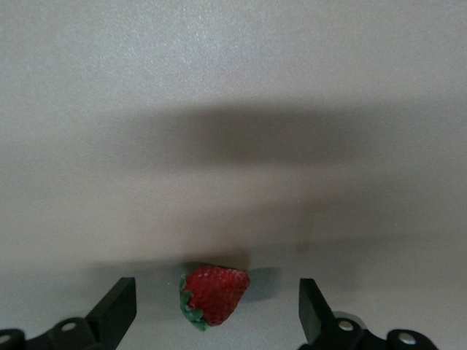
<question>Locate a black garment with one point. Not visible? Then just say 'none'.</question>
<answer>none</answer>
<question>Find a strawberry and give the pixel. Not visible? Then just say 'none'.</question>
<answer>(214, 295)</answer>
